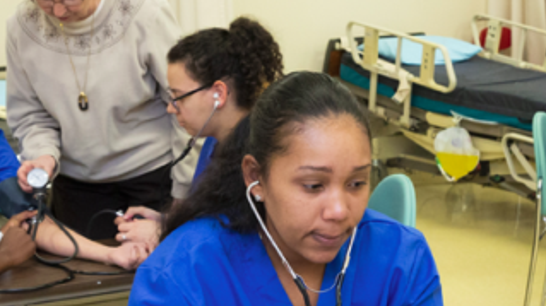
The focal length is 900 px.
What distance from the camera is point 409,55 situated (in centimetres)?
469

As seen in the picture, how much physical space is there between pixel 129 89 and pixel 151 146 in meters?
0.17

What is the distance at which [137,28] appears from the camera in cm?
239

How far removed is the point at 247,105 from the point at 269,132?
827 mm

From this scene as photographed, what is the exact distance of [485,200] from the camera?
4.97 metres

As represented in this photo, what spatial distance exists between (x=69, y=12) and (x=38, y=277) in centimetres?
69

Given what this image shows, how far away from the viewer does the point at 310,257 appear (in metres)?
1.26

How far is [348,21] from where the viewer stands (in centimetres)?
534

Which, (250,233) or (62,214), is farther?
(62,214)

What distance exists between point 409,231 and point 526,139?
2785 millimetres

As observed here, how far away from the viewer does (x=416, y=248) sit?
135 cm

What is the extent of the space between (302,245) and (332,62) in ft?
13.0

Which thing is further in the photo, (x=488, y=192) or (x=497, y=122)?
(x=488, y=192)

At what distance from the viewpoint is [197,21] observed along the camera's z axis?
3.91m

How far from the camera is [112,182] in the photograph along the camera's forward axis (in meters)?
2.51

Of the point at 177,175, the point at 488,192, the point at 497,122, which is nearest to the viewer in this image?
the point at 177,175

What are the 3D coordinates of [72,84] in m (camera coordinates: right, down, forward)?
(-0.51, -0.18, 2.41)

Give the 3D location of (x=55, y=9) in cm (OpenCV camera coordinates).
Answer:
(-52, -35, 225)

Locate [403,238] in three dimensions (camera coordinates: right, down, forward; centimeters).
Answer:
(20, 13, 135)

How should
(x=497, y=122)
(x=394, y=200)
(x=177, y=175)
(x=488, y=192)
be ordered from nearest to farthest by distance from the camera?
(x=394, y=200), (x=177, y=175), (x=497, y=122), (x=488, y=192)

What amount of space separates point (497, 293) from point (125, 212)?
177 centimetres

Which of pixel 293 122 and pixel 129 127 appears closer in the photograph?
pixel 293 122

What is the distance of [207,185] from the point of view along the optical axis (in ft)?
4.54
